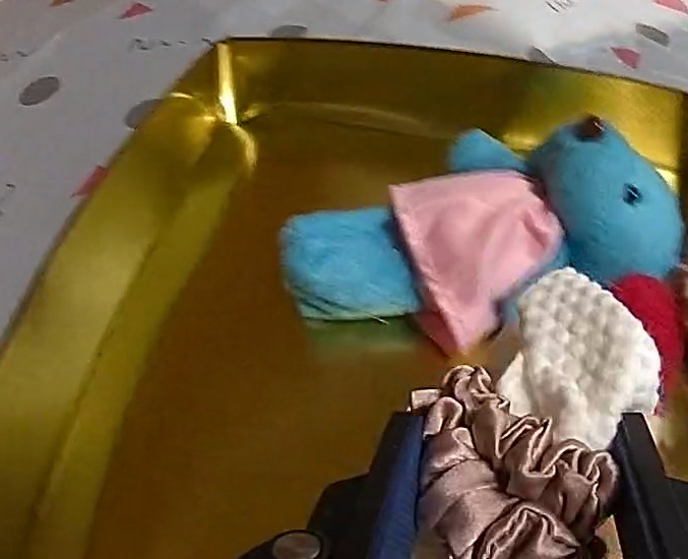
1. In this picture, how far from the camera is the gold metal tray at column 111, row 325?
That's 24.9 centimeters.
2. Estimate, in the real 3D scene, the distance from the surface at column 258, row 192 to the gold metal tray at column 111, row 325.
~9.7 centimeters
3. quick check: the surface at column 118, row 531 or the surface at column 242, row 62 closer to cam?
It's the surface at column 118, row 531.
